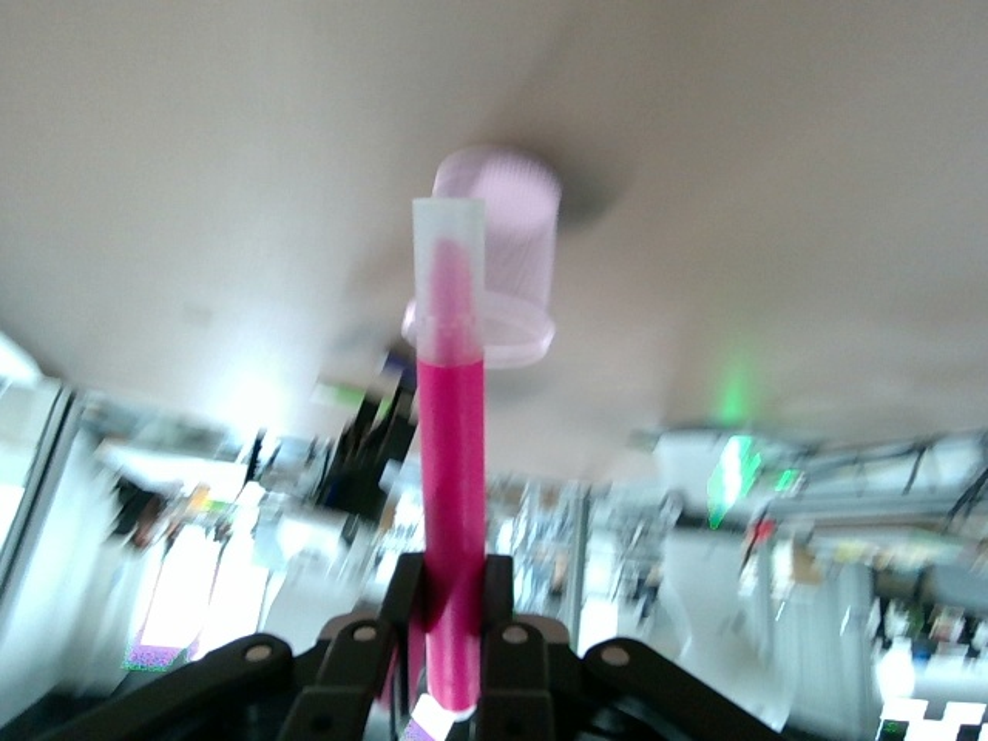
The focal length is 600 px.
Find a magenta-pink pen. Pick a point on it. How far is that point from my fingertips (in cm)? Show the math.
Where the fingertips would meet: at (458, 590), depth ≈ 16.4 cm
Magenta-pink pen: at (448, 223), depth ≈ 12.6 cm
Ahead = object depth - fingertip depth = 12.6 - 16.4 = -3.8 cm
Right of the fingertips ≈ 0.0 cm
Down from the fingertips ≈ -9.1 cm
Total distance = sqrt(ahead^2 + right^2 + down^2) = sqrt((-3.8)^2 + 0.0^2 + (-9.1)^2) = 9.9 cm
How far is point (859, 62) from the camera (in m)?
0.253
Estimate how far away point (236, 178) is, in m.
0.391
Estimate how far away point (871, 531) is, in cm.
95.3
